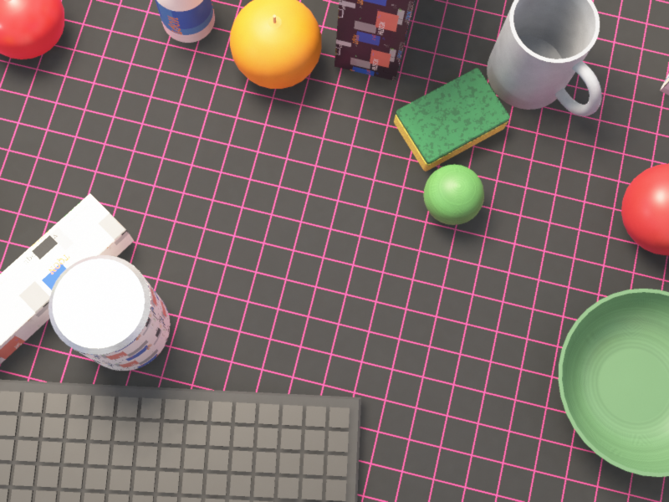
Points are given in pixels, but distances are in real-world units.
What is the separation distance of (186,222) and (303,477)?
0.783ft

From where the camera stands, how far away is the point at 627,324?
0.787 m

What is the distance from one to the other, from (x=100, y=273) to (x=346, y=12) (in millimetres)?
282

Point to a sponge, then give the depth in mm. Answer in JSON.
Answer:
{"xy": [451, 119], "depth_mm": 811}

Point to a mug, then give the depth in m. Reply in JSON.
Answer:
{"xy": [548, 39], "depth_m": 0.850}

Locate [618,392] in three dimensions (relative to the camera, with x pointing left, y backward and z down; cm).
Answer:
(-23.8, -78.0, 11.9)

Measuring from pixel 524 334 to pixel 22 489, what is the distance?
429mm

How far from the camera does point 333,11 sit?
860mm

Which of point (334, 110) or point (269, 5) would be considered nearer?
point (269, 5)

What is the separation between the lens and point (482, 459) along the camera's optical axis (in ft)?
2.518

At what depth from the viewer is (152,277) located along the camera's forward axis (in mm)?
795

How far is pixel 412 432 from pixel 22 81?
18.17 inches

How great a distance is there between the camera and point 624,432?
0.771 meters

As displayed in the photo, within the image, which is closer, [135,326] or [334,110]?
[135,326]

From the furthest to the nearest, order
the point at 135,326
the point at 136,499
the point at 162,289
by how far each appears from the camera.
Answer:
1. the point at 162,289
2. the point at 136,499
3. the point at 135,326

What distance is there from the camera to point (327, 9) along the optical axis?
33.88 inches

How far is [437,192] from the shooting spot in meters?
0.774

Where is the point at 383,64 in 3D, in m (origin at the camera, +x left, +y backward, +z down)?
(-0.043, -0.819, -0.163)

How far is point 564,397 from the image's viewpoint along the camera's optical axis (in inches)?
29.09
